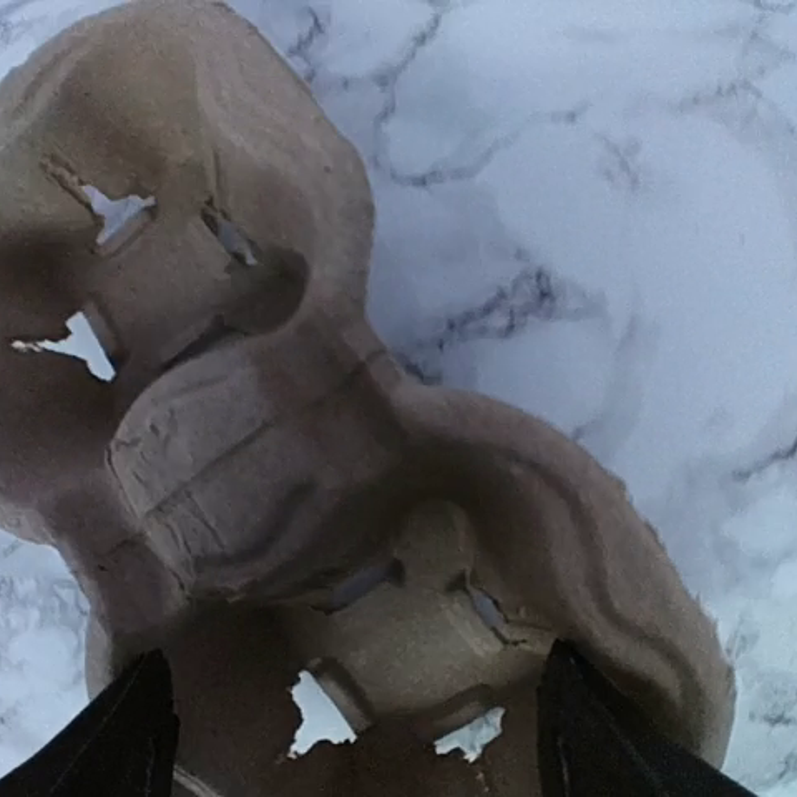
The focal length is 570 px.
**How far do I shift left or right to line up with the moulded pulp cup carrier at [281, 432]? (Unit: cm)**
left 1.2 cm

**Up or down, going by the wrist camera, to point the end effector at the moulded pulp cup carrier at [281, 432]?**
up

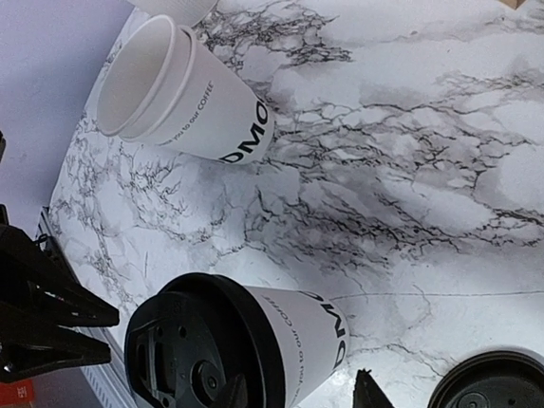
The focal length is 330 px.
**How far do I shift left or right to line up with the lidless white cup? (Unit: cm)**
left 6.7 cm

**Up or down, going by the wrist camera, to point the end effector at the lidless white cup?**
up

